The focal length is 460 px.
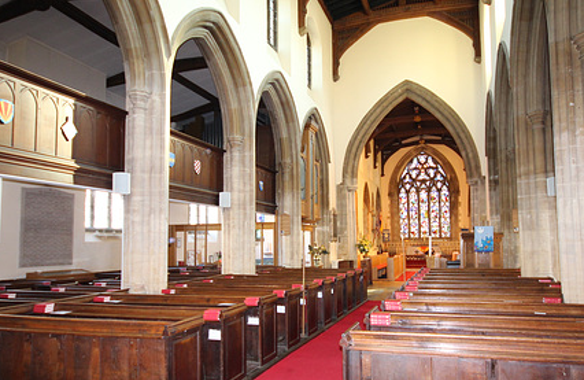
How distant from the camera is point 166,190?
664 centimetres

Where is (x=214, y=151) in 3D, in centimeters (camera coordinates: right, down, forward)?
(-159, -79, 974)

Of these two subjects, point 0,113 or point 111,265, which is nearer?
point 0,113

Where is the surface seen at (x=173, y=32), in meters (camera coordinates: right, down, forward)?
(-1.78, -2.37, 7.19)

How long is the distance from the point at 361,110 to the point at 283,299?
10939 millimetres

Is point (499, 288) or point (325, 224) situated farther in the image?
point (325, 224)

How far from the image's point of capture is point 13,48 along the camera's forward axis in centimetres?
980

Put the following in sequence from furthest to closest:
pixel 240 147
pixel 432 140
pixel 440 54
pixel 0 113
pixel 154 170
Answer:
1. pixel 432 140
2. pixel 440 54
3. pixel 240 147
4. pixel 154 170
5. pixel 0 113

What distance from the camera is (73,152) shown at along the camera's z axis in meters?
6.34

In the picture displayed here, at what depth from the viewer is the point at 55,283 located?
8301mm

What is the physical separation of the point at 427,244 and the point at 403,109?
8.29 metres

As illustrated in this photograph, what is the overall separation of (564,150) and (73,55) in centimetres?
1028

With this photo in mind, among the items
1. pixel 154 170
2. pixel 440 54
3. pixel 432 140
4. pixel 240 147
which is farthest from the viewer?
pixel 432 140

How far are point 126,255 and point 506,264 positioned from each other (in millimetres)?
9110

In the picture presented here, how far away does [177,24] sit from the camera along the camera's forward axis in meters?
7.34

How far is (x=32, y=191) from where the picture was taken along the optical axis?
1029cm

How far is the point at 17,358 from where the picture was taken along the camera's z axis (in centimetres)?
379

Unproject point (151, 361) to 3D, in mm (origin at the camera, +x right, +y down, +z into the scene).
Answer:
(-1021, 1253, 3385)

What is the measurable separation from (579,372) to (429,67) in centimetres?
1391

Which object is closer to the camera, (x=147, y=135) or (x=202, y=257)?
(x=147, y=135)

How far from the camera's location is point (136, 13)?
6.66m

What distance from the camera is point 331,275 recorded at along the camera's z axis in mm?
8651

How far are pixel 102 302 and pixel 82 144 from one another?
2.48 meters
